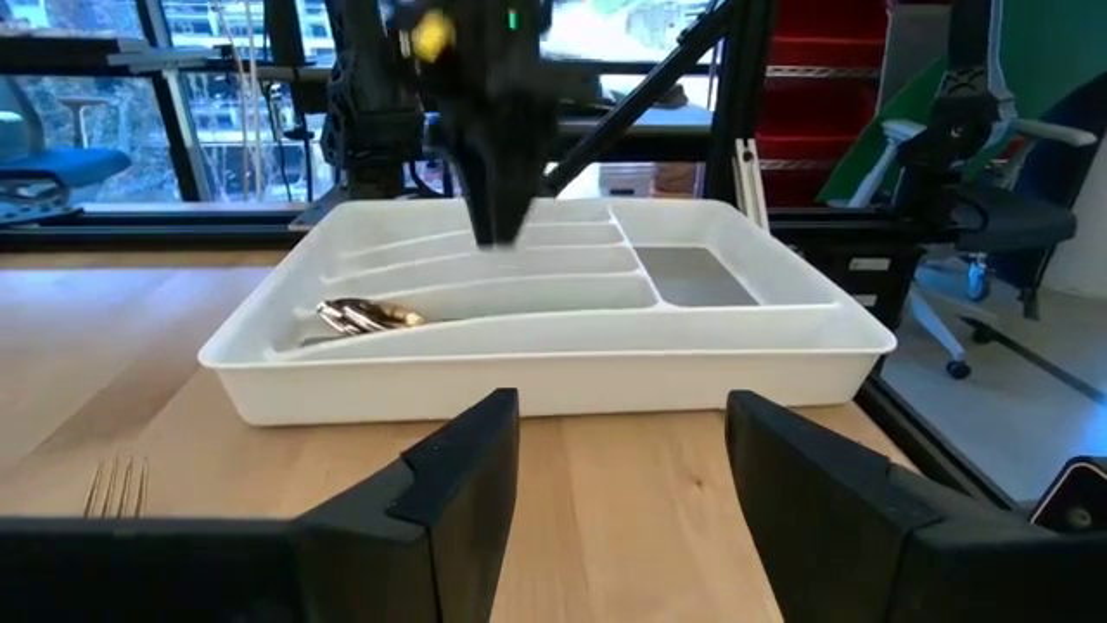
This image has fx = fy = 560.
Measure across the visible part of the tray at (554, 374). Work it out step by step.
Actual size ≈ 39.2 cm
Edges: (229, 317), (846, 293)
Size in the image = sqrt((846 - 229)^2 + (317 - 293)^2) = 617 px
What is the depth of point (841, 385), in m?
0.337
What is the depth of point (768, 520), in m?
0.087
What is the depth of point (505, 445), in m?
0.090
